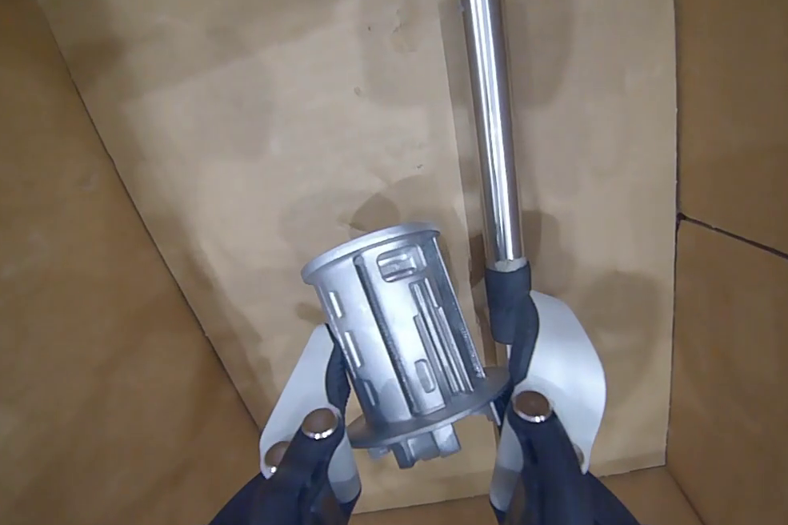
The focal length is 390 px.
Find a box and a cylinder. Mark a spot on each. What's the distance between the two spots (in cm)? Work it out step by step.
Box: pixel (778, 122), depth ≈ 9.1 cm
Cylinder: pixel (397, 317), depth ≈ 10.6 cm
Offset in the image plane ≈ 11.1 cm
Depth offset = 10.6 - 9.1 = 1.5 cm
Total distance = √(offset in the image plane² + depth offset²) = √(11.1² + 1.5²) = 11.2 cm
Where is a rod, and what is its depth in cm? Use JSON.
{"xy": [490, 122], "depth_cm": 12.9}
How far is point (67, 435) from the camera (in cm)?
11.3
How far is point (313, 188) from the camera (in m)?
0.15
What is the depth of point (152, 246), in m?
0.16
